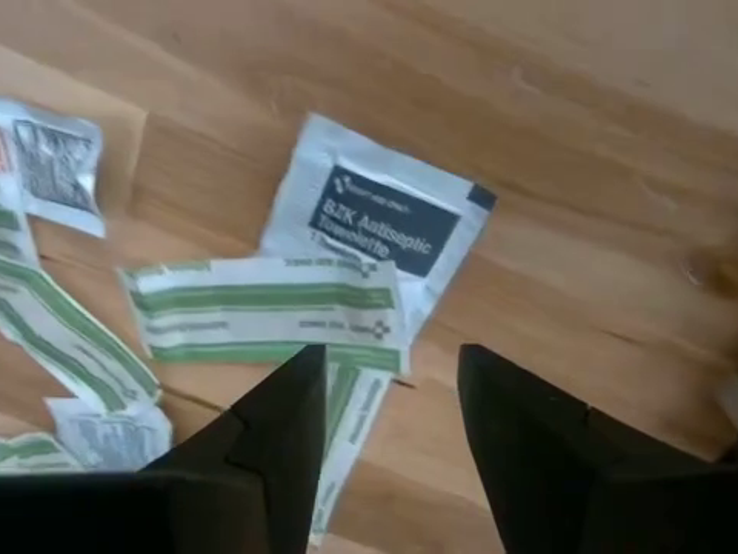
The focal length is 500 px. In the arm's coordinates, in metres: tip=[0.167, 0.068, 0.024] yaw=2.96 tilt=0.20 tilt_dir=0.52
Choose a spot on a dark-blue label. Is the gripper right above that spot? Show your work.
Dark-blue label: at (378, 220)
Spot straight below the gripper: (410, 290)
Gap right in the picture: about -0.010 m
Gap up in the picture: about 0.020 m
Picture right, in the arm's axes = (cos(yaw), sin(yaw)) = (cos(2.96), sin(2.96)) = (-0.984, 0.181)
Picture up, in the arm's axes = (-sin(yaw), cos(yaw)) = (-0.181, -0.984)
Move = gap right * picture right + gap up * picture up = -0.010 * (-0.984, 0.181) + 0.020 * (-0.181, -0.984) = (0.006, -0.021) m
New position = tip + move = (0.167, 0.068) + (0.006, -0.021) = (0.173, 0.047) m
Length of the move = sqrt(0.006^2 + (-0.021)^2) = 0.022 m
Lined up (within 0.02 m)? 0.022 >= 0.02, so no
